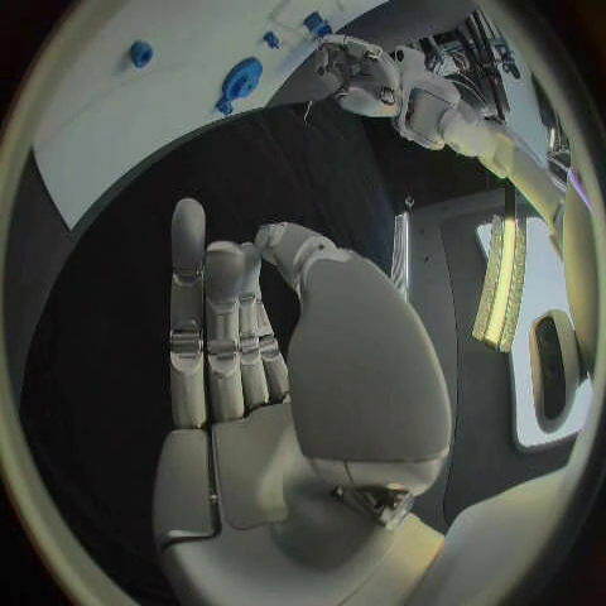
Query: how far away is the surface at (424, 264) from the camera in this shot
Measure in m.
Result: 1.656 m
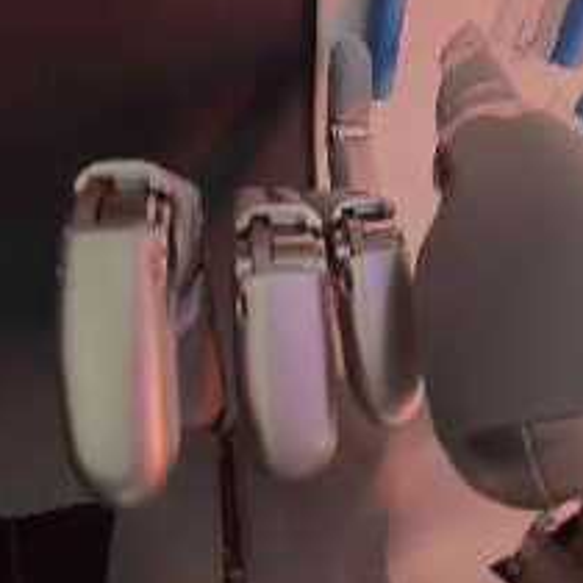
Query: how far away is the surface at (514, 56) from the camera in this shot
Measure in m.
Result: 0.172 m
